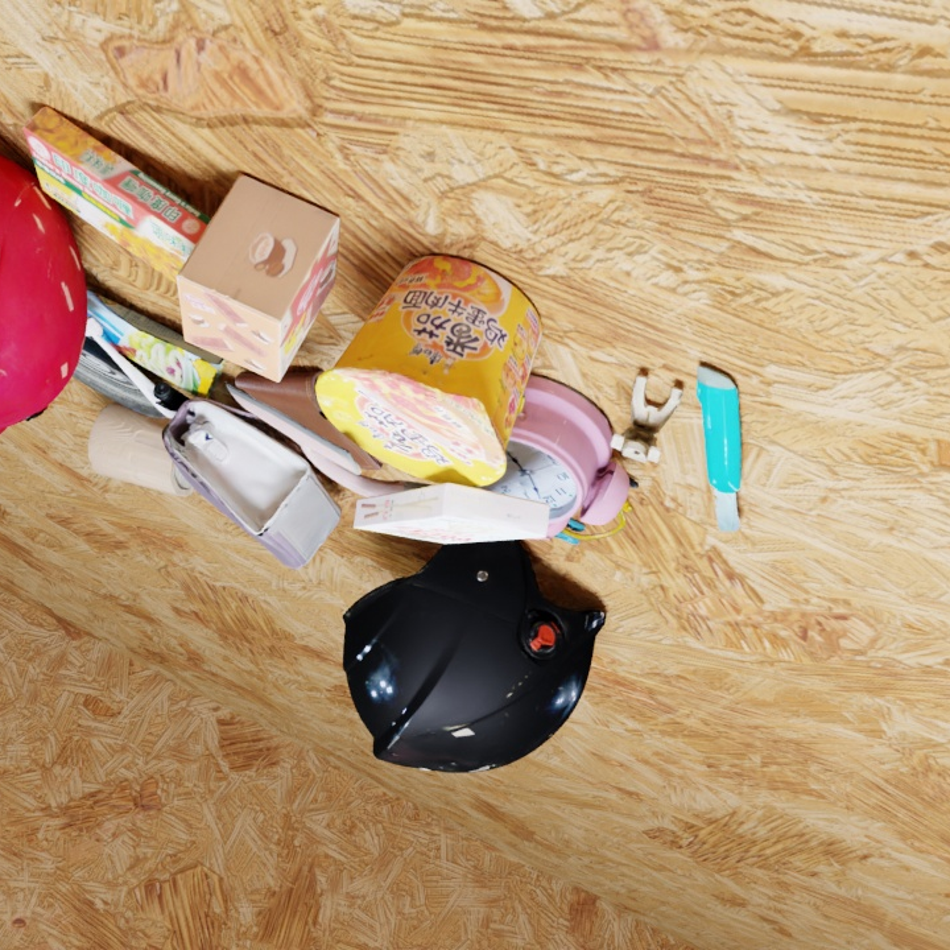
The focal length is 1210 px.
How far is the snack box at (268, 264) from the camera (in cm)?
84.2
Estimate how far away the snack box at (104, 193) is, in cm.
87.3
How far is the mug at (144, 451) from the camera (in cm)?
130.7
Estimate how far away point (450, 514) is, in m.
0.888
